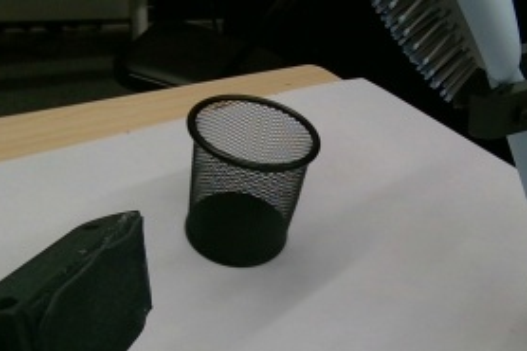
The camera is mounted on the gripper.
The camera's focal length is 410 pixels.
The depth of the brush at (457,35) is 0.153 m.
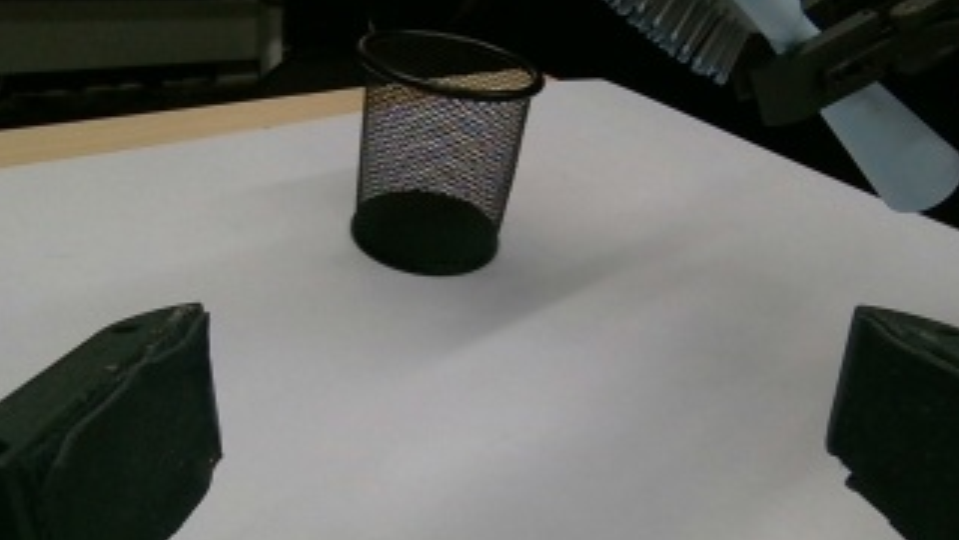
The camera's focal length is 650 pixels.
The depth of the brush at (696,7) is 0.202 m.
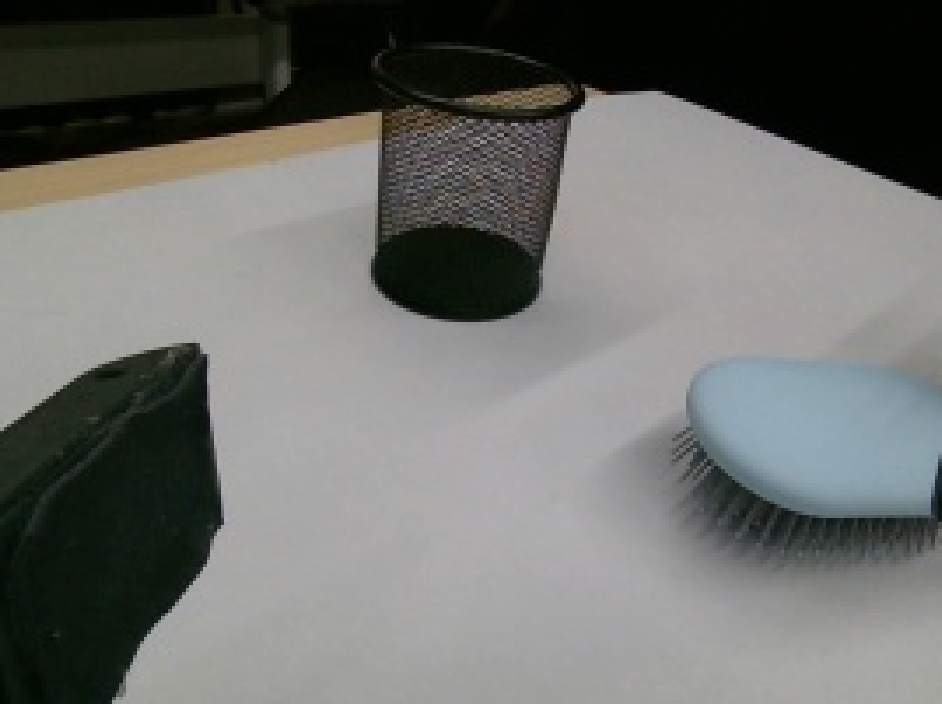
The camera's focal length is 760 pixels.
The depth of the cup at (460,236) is 0.322 m.
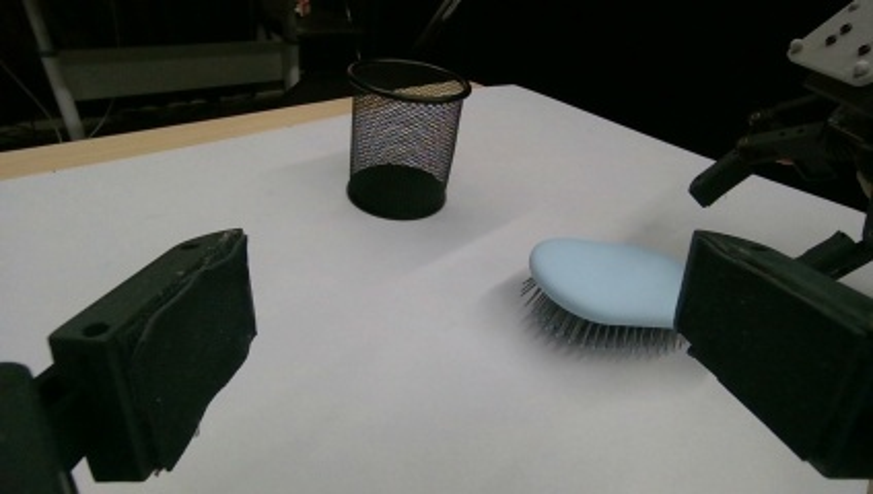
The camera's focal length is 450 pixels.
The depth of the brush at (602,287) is 0.255 m.
